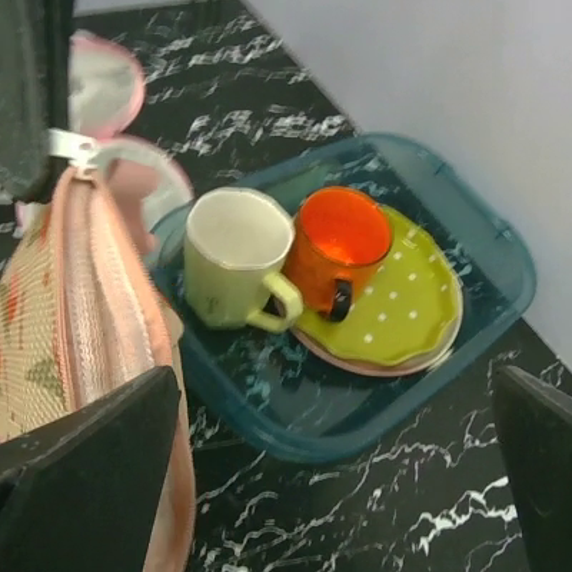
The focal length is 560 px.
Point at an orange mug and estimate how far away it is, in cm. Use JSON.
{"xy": [342, 240], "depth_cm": 49.2}
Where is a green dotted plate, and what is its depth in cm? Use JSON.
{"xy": [396, 322], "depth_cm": 55.7}
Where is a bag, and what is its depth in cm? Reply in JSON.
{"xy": [79, 322], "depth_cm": 15.4}
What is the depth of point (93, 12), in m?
0.69
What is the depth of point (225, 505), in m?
0.44
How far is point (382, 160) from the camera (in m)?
0.71
